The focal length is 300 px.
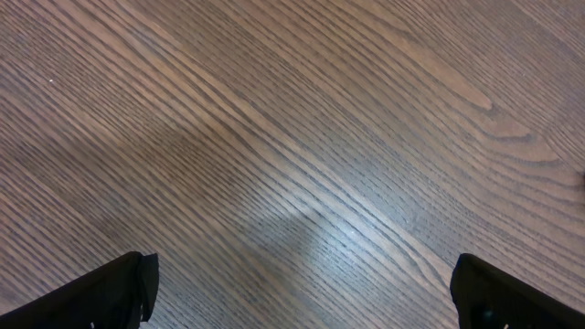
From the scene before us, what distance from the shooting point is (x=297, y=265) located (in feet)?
0.593

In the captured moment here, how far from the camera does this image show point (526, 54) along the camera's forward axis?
238 mm

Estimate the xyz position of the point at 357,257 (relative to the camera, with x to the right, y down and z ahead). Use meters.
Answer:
(0.041, 0.058, 0.188)

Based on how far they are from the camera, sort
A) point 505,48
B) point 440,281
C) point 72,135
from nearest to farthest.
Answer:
point 72,135 < point 440,281 < point 505,48

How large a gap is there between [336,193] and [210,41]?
129 millimetres

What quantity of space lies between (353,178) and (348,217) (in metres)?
0.026

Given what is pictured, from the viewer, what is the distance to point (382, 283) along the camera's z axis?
0.188m

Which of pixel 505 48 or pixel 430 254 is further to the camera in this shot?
pixel 505 48

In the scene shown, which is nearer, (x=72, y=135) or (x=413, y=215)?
(x=72, y=135)

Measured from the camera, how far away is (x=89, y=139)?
172 mm

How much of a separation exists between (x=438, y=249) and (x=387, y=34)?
0.157 metres

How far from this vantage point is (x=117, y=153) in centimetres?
17.3

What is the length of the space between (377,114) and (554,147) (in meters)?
0.148

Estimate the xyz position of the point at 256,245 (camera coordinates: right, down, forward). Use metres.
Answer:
(-0.022, 0.048, 0.178)

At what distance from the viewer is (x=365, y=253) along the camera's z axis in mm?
189

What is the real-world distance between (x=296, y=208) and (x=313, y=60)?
3.99 inches

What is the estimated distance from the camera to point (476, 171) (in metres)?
0.213

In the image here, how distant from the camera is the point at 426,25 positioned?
0.225m

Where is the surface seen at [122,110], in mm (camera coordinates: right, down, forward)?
(-103, -33, 177)

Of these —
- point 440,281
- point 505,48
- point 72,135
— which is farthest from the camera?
point 505,48

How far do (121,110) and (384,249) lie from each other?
18.5cm

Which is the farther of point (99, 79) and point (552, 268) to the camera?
point (552, 268)

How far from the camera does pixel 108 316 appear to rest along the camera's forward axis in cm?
7.7
